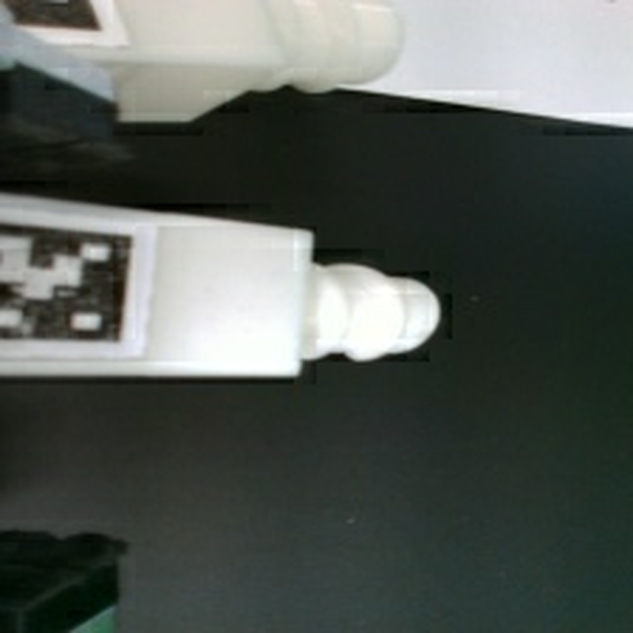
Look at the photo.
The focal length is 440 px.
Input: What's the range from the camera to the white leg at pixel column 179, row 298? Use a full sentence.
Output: In camera coordinates, the white leg at pixel column 179, row 298 has a depth of 86 mm.
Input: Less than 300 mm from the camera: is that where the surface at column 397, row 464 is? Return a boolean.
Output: True
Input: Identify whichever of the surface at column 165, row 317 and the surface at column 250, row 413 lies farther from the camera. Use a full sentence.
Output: Of the surface at column 165, row 317 and the surface at column 250, row 413, the camera is farther from the surface at column 250, row 413.
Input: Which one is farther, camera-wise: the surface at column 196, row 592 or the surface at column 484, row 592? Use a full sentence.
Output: From the camera's viewpoint, the farther of the surface at column 196, row 592 and the surface at column 484, row 592 is the surface at column 484, row 592.
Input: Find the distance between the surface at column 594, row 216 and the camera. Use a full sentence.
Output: The range from the camera to the surface at column 594, row 216 is 173 mm.
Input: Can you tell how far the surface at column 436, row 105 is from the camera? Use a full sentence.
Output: Measured from the camera, the surface at column 436, row 105 is 148 mm away.
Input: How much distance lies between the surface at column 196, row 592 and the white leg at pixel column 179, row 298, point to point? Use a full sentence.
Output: The estimated distance from the white leg at pixel column 179, row 298 to the surface at column 196, row 592 is 83 mm.
